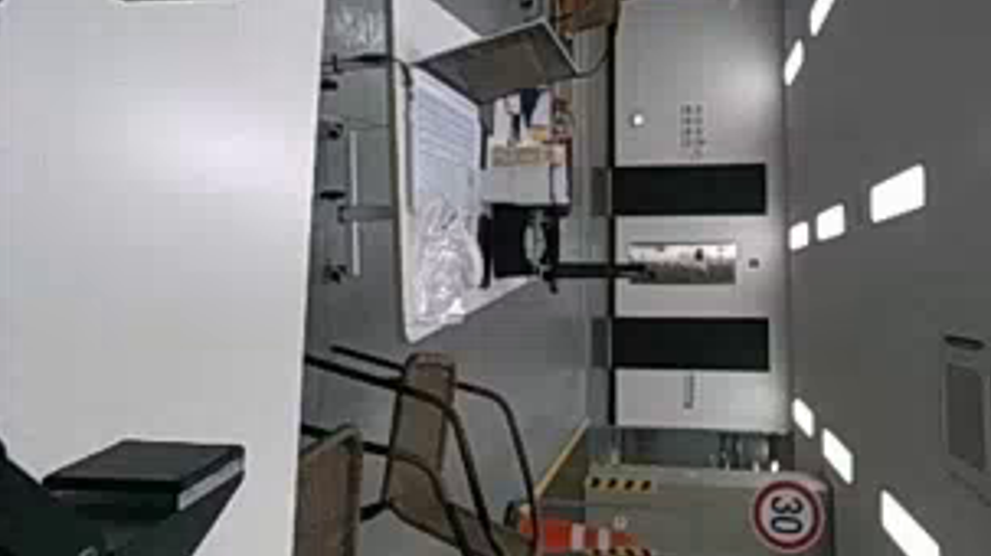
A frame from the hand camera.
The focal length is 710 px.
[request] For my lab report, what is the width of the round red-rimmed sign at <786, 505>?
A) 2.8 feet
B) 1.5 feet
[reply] B
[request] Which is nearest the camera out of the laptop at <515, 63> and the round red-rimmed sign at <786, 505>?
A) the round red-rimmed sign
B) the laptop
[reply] B
